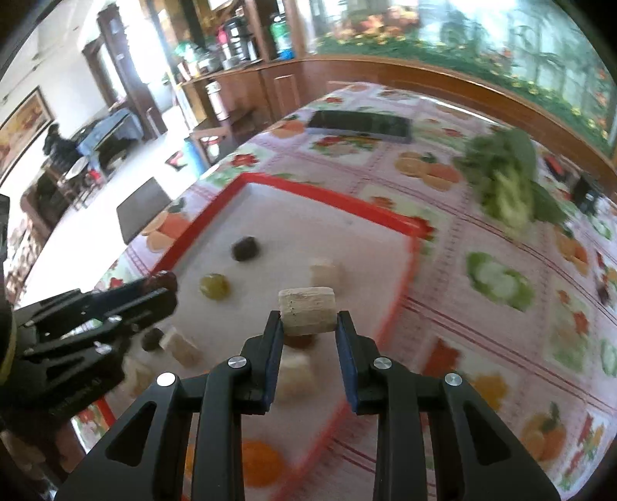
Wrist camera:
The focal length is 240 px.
If the robot picked up the pale cylindrical chunk near 307,308, it would carry it to the pale beige cube-shaped chunk near 183,350 by moving it to the left in the frame.
In terms of distance from the viewer, the tray near 296,221 is, compared with the pale beige cube-shaped chunk near 183,350, farther.
The pale beige cube-shaped chunk near 183,350, as compared with the tray near 296,221, is found further to the left in the image.
depth from camera, the pale cylindrical chunk near 307,308 vs the dark fruit near 245,249: closer
